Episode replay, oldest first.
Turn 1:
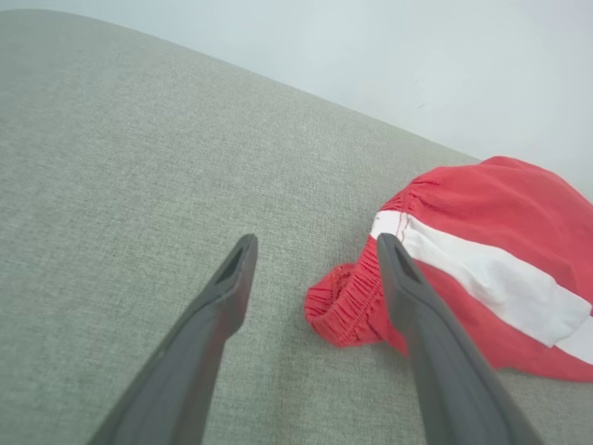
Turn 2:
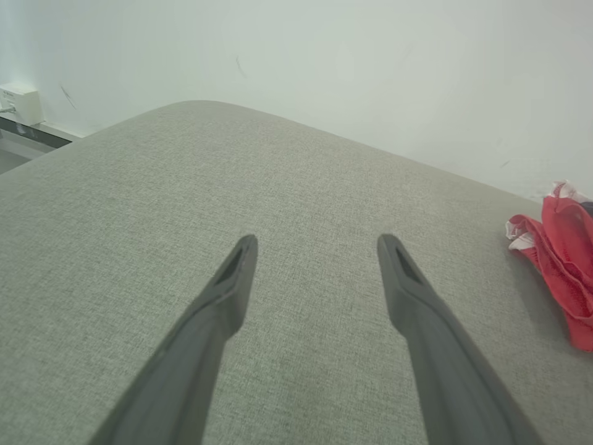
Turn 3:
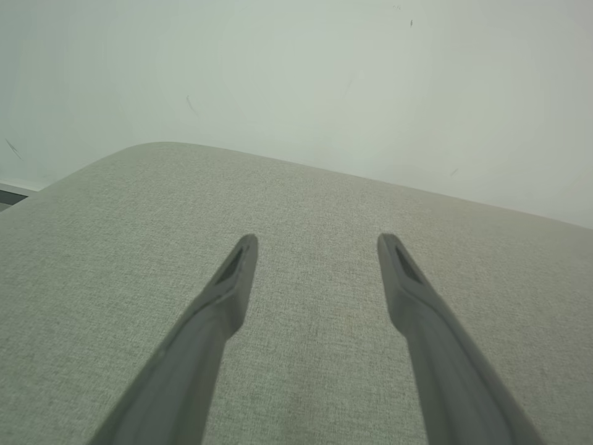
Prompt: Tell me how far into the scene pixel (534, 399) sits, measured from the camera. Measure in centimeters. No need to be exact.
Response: 19 cm.

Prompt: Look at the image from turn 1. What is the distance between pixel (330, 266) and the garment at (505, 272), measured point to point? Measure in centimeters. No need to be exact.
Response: 10 cm.

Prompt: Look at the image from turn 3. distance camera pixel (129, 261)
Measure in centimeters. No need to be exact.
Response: 25 cm.

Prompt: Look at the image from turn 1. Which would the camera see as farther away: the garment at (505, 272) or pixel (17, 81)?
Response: Pixel (17, 81).

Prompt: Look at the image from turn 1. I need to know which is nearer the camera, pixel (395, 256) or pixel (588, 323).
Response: Pixel (395, 256).

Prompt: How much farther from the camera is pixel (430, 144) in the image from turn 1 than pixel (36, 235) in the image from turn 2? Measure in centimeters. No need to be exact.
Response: 19 cm.

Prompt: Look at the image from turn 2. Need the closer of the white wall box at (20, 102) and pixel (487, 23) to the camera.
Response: Pixel (487, 23).

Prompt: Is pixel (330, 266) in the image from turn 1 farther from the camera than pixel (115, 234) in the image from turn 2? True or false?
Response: False.

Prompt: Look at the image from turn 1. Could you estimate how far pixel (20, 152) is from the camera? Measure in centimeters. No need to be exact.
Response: 18 cm.

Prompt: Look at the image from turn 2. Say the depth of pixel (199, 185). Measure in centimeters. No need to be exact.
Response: 28 cm.

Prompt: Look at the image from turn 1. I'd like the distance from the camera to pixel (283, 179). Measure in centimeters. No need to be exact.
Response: 23 cm.

